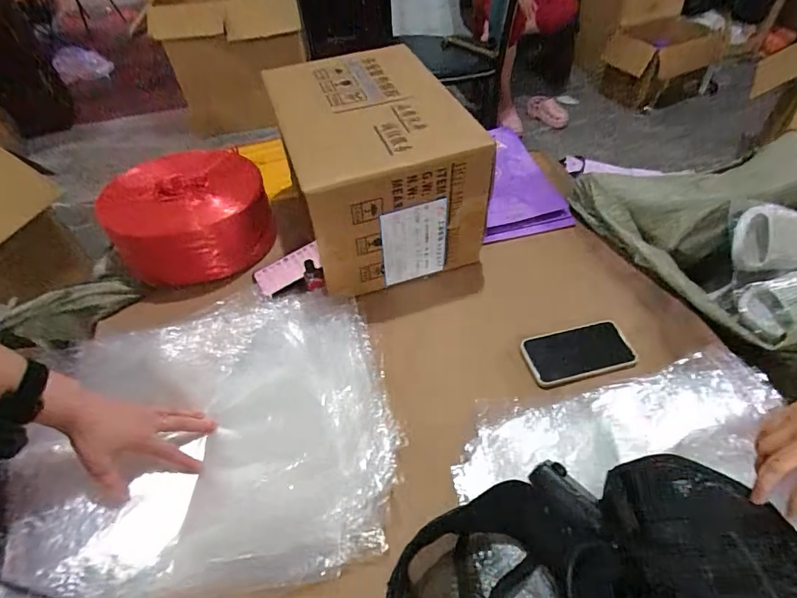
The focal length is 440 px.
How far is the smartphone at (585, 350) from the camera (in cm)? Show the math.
Edges: (527, 366), (626, 341)
Actual span across the view ≈ 15.3 cm
Span in the image = √((626 − 527)² + (366 − 341)²) = 102 px
Distance = focal length × actual span ÷ span in the image = 440 × 15.3 ÷ 102 = 66.0 cm
